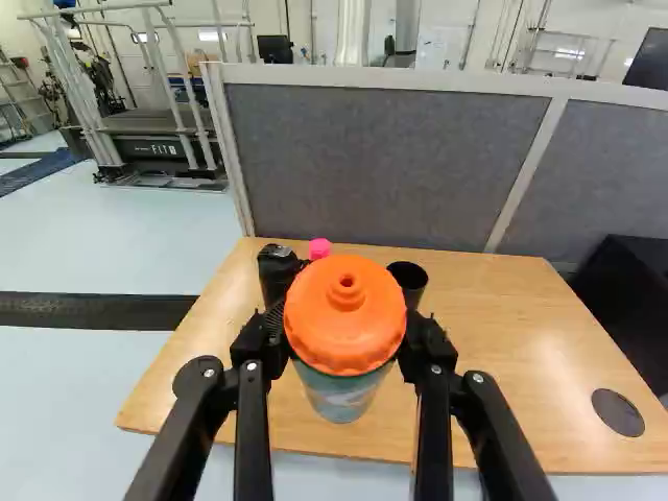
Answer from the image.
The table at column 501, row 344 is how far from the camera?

58.3 cm

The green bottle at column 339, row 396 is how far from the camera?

14.3 cm

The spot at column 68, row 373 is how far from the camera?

115.0 cm

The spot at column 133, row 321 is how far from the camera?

139.0 cm

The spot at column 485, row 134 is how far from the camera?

65.2 cm

